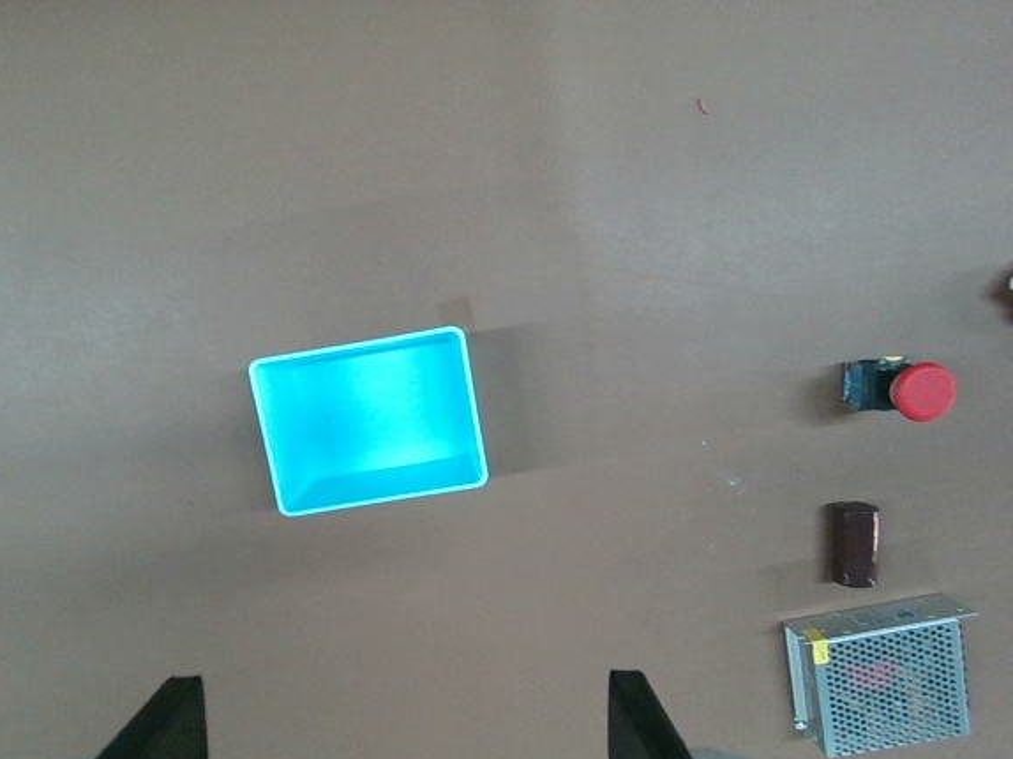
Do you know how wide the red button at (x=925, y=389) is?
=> about 0.039m
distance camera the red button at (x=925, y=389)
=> about 0.437m
